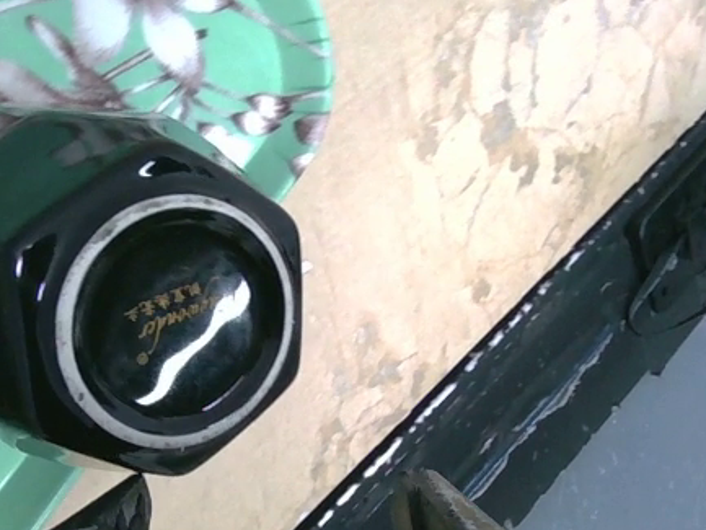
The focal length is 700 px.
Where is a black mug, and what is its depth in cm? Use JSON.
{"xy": [103, 255], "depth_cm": 11.5}
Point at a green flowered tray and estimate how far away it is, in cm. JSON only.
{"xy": [189, 44], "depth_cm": 22.7}
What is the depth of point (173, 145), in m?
0.124
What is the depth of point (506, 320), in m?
0.366
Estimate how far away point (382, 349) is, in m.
0.319
